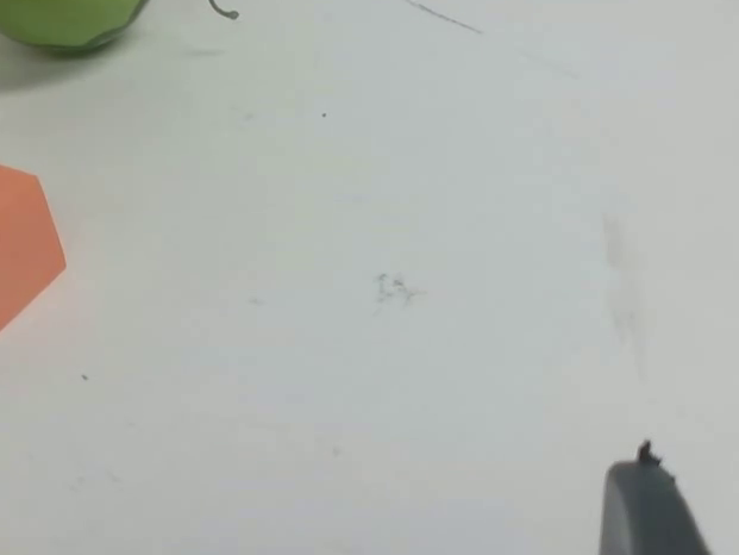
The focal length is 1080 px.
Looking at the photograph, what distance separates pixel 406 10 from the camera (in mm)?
425

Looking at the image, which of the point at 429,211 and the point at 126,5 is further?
the point at 126,5

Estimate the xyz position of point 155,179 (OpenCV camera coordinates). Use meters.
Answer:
(-0.072, -0.033, 0.358)

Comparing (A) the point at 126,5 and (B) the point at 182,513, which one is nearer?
(B) the point at 182,513

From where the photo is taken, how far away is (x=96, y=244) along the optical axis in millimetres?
336

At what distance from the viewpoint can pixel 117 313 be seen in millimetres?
314

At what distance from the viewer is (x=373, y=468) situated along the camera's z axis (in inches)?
10.56

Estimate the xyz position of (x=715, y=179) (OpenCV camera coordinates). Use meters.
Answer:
(0.108, -0.031, 0.340)

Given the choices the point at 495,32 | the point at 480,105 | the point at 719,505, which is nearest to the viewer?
the point at 719,505

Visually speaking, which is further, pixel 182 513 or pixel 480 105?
pixel 480 105

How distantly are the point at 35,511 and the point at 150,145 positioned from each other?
0.490ft

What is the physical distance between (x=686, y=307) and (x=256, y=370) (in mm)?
120

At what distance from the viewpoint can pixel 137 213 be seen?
1.133 feet

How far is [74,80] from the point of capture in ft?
1.327

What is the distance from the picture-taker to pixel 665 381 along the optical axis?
11.13 inches

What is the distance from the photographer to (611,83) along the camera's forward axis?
0.381 m

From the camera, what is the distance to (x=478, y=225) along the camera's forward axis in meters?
0.331

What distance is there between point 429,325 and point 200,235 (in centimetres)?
8.2

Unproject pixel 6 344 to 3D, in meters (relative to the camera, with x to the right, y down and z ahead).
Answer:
(-0.104, 0.019, 0.306)

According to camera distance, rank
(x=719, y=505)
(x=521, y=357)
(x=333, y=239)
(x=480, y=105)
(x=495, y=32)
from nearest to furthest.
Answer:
1. (x=719, y=505)
2. (x=521, y=357)
3. (x=333, y=239)
4. (x=480, y=105)
5. (x=495, y=32)

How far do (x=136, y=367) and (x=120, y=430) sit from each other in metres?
0.022

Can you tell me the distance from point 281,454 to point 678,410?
101 millimetres

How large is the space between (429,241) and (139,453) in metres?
0.109
